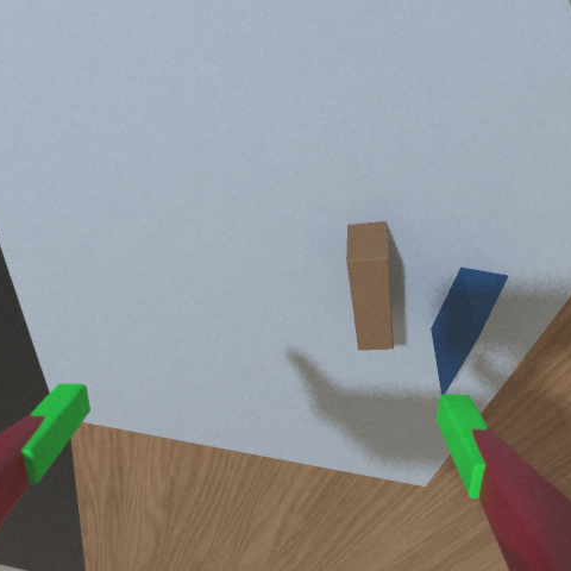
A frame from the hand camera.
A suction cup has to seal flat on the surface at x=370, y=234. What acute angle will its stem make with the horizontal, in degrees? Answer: 0
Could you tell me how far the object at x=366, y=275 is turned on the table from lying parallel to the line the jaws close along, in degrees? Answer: 79
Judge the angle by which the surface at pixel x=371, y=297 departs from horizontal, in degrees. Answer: 0
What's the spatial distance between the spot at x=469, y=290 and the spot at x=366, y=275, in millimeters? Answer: 54
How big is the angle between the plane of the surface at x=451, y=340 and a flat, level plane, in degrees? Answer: 90
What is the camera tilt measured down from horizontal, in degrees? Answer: 49
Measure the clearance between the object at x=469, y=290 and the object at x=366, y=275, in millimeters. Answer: 26
